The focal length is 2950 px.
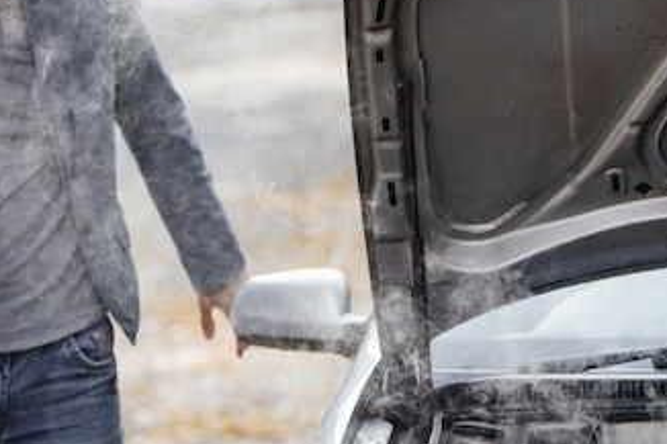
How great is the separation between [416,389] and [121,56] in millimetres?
1230

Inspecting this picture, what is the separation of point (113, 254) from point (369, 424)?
0.90 metres

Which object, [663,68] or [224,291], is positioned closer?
[663,68]

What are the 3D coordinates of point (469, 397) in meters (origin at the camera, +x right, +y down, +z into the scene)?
(0.28, 0.36, 5.96)

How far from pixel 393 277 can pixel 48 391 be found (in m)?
1.01

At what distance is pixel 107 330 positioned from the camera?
261 inches

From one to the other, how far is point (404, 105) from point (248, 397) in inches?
321

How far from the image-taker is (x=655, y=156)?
596 cm

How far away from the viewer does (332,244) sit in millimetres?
21229

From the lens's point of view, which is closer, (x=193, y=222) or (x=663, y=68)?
(x=663, y=68)

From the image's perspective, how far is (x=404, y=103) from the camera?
18.7ft

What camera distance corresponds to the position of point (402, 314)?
5.83 metres

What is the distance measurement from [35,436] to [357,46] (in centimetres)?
139

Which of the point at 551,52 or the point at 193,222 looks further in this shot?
the point at 193,222

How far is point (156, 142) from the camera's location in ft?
22.2

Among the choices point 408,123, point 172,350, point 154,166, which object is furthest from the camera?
point 172,350

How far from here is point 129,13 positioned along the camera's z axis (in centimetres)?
656

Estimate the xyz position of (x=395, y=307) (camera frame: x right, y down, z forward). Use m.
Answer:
(0.12, 0.17, 5.81)

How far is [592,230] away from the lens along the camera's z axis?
5995 mm

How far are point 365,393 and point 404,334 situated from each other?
0.60 feet

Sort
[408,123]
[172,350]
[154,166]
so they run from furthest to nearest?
[172,350] > [154,166] > [408,123]

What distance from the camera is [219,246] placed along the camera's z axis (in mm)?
6843

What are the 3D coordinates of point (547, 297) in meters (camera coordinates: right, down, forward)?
(0.47, 0.16, 6.41)
